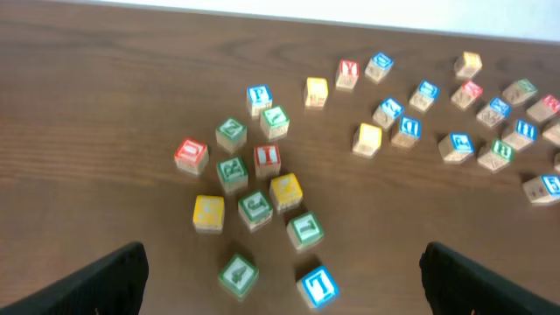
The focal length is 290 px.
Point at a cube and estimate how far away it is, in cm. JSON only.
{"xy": [191, 154], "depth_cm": 34.2}
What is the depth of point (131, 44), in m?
0.459
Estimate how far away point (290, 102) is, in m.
0.439
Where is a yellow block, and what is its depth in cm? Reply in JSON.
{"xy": [208, 206], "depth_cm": 31.4}
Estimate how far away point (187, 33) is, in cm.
48.6
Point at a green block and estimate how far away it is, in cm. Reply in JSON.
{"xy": [232, 170], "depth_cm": 33.8}
